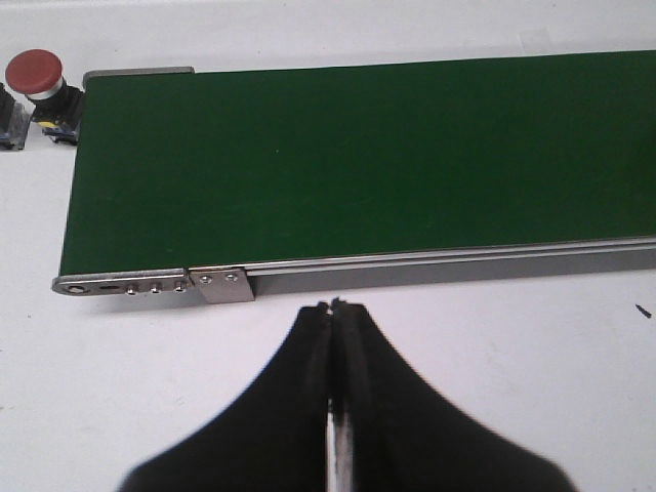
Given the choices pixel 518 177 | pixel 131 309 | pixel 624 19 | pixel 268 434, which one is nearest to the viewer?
pixel 268 434

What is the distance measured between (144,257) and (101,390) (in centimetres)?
10.5

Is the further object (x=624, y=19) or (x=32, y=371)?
(x=624, y=19)

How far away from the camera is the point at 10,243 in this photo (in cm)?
38.2

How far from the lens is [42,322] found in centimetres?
35.8

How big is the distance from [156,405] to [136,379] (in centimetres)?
2.3

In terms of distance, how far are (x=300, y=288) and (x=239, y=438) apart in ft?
1.03

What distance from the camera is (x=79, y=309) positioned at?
0.36 metres

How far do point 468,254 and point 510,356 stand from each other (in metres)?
0.09

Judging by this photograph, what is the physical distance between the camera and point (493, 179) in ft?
1.10

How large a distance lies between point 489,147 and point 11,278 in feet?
1.17

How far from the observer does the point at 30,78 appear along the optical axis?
0.35m

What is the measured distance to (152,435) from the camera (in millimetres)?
330

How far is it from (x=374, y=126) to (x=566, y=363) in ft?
0.70

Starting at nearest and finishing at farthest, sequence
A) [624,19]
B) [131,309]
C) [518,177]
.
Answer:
[518,177], [131,309], [624,19]

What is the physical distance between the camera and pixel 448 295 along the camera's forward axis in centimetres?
37.4

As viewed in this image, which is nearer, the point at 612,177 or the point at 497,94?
the point at 612,177

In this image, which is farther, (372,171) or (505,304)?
(505,304)

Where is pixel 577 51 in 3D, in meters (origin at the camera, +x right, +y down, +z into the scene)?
(0.232, -0.160, 0.474)

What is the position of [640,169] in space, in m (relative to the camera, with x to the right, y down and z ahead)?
(0.209, -0.036, 0.340)

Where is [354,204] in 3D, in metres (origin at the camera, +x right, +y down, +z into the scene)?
(0.016, -0.012, 0.326)

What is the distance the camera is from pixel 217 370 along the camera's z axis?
1.142ft

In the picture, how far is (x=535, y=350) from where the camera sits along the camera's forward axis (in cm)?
35.9
